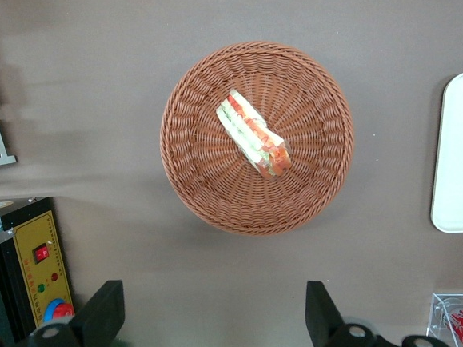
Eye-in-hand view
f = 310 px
Camera-to-basket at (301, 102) range in centimeters? Round it. Digits only.

49

Relative to the hand, does the basket fall on the left or right?

right

Does the hand have to go higher or lower in its camera image to point at the basket?

up

